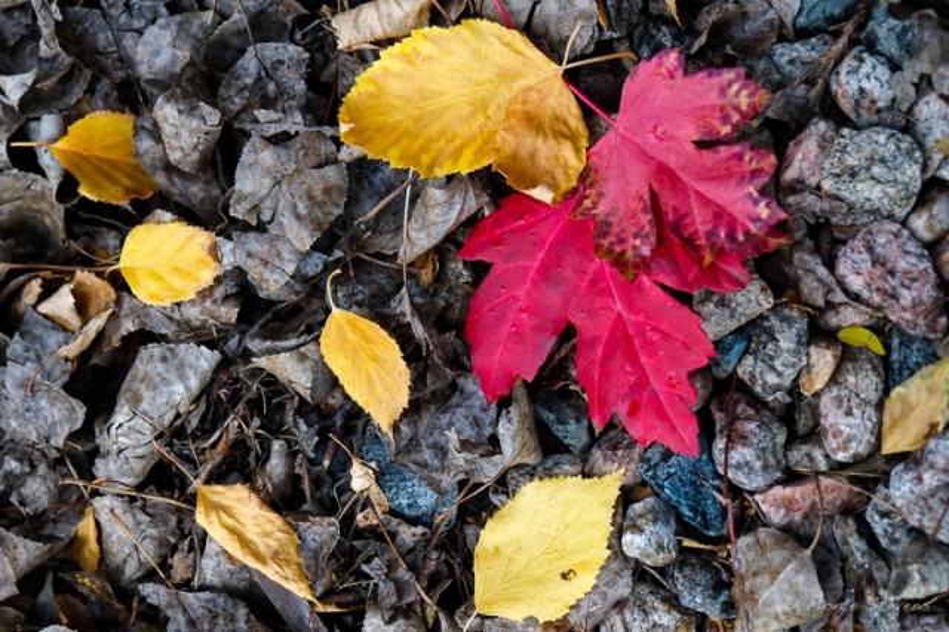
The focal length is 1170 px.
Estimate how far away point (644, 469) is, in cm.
37.2
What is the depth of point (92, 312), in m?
0.402
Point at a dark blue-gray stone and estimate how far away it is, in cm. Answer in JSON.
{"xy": [687, 485], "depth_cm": 36.8}
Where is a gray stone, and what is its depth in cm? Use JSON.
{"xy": [853, 405], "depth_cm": 35.5}
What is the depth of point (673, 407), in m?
0.340
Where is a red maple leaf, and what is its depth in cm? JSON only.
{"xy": [601, 315], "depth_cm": 34.7}
